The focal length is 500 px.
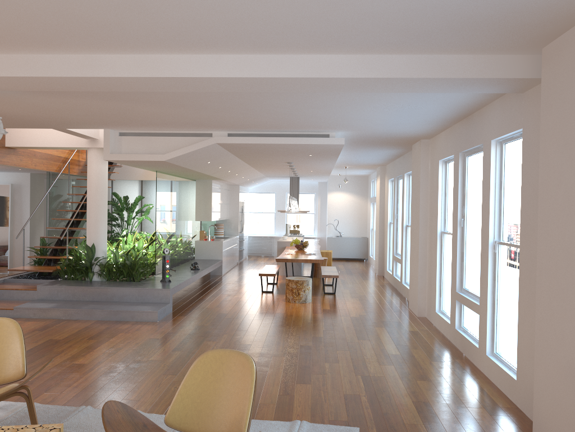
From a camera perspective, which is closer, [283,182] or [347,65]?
[347,65]

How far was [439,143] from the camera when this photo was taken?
22.8 ft

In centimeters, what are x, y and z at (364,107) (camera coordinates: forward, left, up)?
(525, -81, 115)

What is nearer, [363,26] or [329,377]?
[363,26]

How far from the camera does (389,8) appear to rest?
114 inches

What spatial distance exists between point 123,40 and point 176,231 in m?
7.05

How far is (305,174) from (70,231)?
609 centimetres

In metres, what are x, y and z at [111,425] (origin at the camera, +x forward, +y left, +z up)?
(2.65, 0.94, -1.11)

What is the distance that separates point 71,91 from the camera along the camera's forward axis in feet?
15.6

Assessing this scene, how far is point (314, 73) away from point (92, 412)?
3.14m

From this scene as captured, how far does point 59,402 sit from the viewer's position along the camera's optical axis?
410 cm

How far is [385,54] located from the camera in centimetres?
375

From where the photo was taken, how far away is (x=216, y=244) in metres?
11.9

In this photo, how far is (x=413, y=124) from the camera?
6.23 metres

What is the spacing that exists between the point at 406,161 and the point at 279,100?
16.6 ft

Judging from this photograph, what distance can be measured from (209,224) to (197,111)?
8211 millimetres

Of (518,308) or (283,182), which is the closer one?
(518,308)

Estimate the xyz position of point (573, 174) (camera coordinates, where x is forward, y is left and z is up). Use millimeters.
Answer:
(3101, -1782, 261)

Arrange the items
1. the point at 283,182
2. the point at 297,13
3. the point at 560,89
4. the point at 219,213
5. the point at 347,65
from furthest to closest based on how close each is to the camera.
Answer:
the point at 283,182 → the point at 219,213 → the point at 347,65 → the point at 560,89 → the point at 297,13

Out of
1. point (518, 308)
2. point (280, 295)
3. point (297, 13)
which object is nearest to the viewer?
point (297, 13)

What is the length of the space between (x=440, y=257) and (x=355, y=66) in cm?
399

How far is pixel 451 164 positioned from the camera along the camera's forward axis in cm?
678

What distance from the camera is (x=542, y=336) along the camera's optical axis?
3477 millimetres
